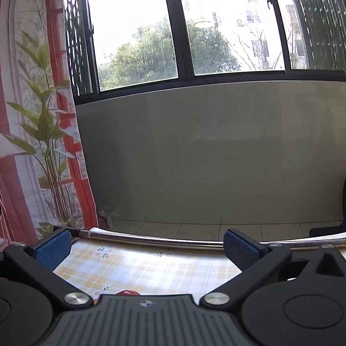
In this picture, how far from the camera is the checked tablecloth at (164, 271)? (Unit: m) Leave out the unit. 0.58
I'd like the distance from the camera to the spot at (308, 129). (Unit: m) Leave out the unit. 1.36
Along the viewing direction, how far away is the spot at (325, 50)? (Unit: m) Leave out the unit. 1.31
